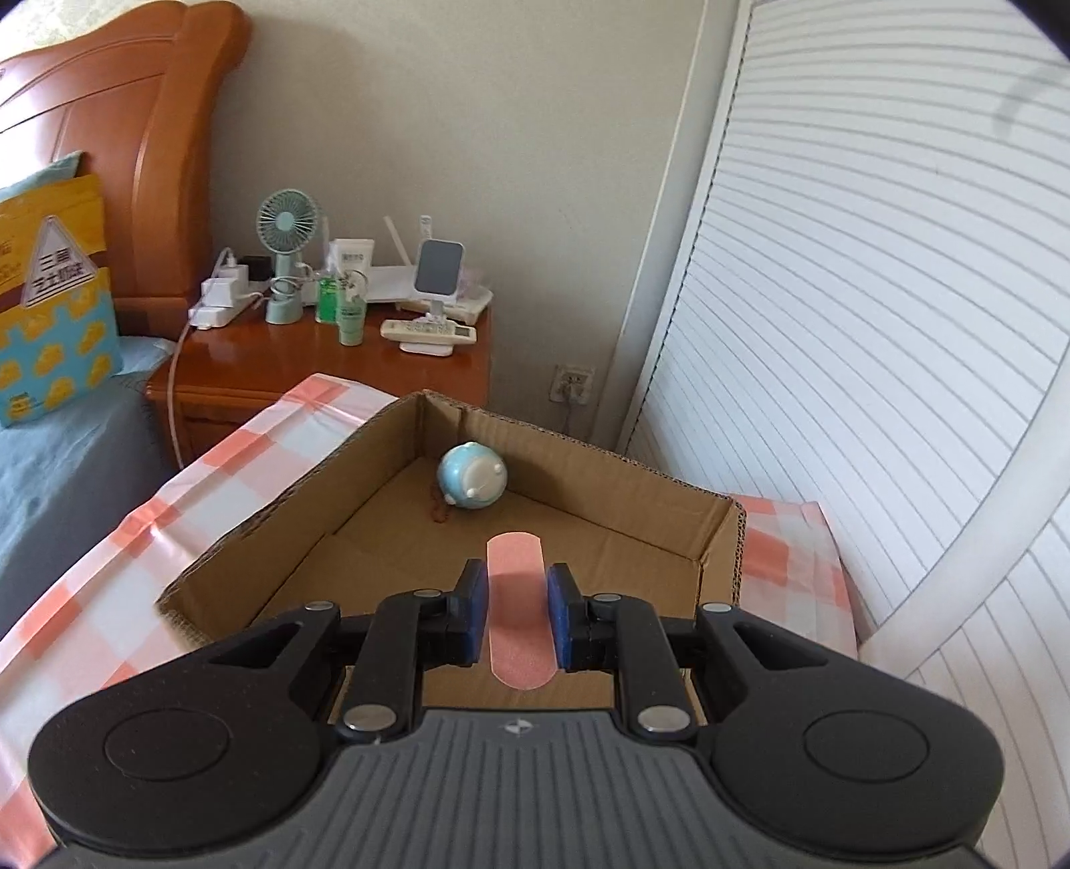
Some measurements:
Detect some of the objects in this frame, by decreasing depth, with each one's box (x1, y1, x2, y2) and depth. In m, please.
1. white wall socket: [549, 365, 595, 405]; 1.034 m
2. green bottle: [315, 275, 340, 324]; 0.672 m
3. white phone stand: [399, 238, 463, 357]; 0.658 m
4. white power strip: [189, 281, 268, 330]; 0.641 m
5. green desk fan: [257, 189, 318, 324]; 0.622 m
6. wooden nightstand: [146, 305, 492, 463]; 0.566 m
7. light blue ball: [437, 442, 508, 509]; 0.328 m
8. cardboard box: [158, 392, 744, 708]; 0.322 m

